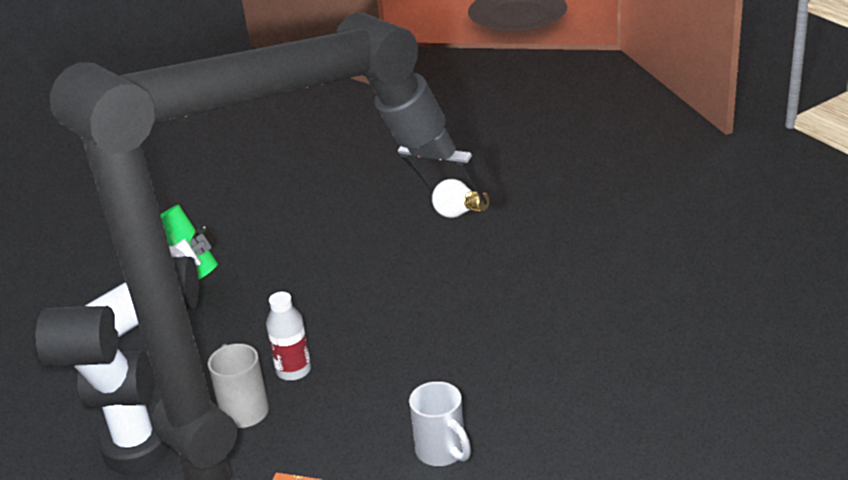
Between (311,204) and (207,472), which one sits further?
(311,204)

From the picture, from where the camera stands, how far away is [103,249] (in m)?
2.06

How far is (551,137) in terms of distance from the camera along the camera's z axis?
2.24m

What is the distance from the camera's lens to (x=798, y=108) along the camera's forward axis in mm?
2254

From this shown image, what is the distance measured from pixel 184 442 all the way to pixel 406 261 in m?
0.65

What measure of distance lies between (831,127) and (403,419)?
1.02 metres

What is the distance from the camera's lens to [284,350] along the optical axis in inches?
67.17

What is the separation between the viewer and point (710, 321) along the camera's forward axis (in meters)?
1.77

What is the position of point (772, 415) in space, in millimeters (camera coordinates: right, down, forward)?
(468, 236, 1601)

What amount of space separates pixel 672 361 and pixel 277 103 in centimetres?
108.5

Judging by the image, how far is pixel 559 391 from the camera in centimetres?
167.3

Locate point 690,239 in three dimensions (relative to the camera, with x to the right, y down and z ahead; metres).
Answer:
(0.434, -0.001, 1.941)

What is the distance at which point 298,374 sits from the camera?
1736mm

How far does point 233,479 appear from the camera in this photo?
5.043ft

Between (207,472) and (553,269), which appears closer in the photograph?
(207,472)

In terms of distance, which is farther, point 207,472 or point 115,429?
point 115,429

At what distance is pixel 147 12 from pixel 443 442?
5.580ft

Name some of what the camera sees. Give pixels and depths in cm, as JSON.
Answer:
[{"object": "mug", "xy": [241, 387], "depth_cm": 162.5}, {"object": "bulb", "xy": [456, 199], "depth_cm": 161.8}]
